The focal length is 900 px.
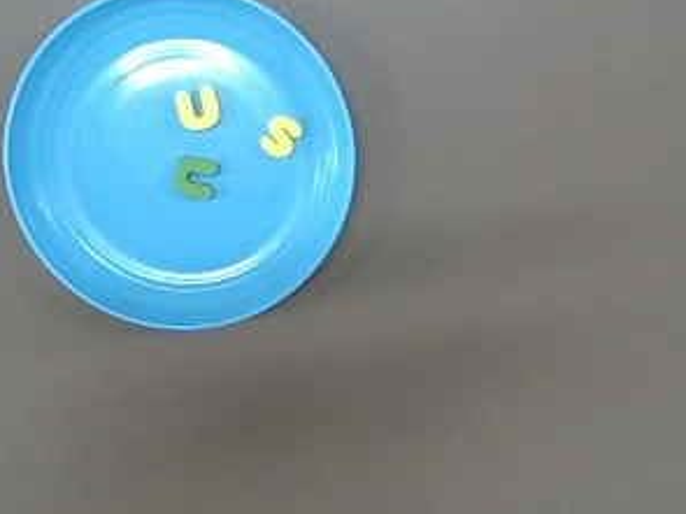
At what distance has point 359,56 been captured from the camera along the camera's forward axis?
523 millimetres

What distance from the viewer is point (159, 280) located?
53.5 centimetres

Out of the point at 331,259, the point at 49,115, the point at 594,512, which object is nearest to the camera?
the point at 49,115

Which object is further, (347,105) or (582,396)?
(582,396)

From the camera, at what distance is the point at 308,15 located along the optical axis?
0.517 metres

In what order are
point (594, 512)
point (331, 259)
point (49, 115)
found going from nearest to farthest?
point (49, 115)
point (331, 259)
point (594, 512)

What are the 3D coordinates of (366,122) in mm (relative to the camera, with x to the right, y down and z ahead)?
(14, -80, 531)

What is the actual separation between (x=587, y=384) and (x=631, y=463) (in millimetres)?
63

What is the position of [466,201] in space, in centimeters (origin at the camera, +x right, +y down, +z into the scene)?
(7.4, -3.4, 54.4)

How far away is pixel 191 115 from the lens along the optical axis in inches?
20.29

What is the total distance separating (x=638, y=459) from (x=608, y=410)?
40 millimetres

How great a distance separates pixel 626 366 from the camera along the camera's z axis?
0.572 m

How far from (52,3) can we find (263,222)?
0.174 metres

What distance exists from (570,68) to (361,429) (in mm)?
255

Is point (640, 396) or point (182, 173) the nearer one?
point (182, 173)

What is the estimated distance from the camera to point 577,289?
0.560 m

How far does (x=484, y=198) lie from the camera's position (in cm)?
54.5

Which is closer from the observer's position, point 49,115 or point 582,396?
point 49,115

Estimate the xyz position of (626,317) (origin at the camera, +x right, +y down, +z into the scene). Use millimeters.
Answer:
(177, 37, 565)

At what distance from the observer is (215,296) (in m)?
0.535

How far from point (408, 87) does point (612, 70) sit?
123 mm

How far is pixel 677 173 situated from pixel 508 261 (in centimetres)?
11.7

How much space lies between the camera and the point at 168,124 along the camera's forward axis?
1.702 feet
